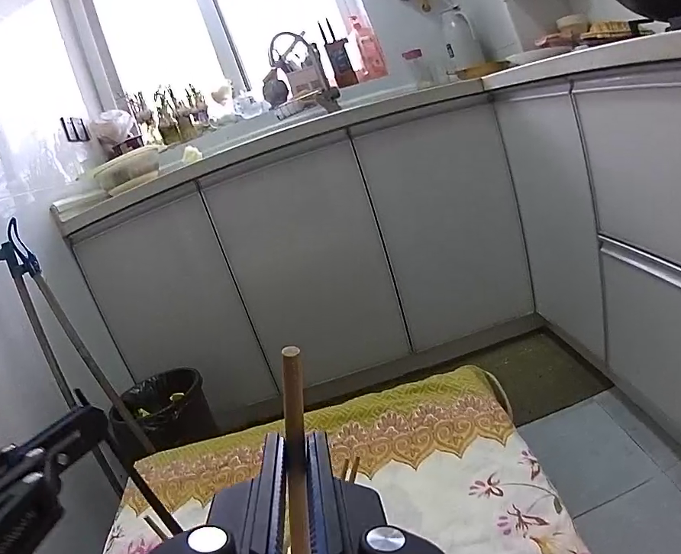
Query: what depth is the surface at (210,54) at
A rough figure will do.
Result: About 1.7 m
Query: Tell me the distance from the camera to the surface at (451,190). A rough figure will do.
Result: About 1.2 m
Query: Let me know how far beyond the surface at (456,544) the surface at (535,358) sits along the viewing direction. A rough figure will do.
Result: About 0.8 m
Query: Can you tell how far the surface at (424,17) is from the camera? A rough figure will do.
Result: About 1.6 m
Query: What depth would a depth sensor at the camera report for the surface at (378,131)? A rough figure will do.
Result: About 1.2 m
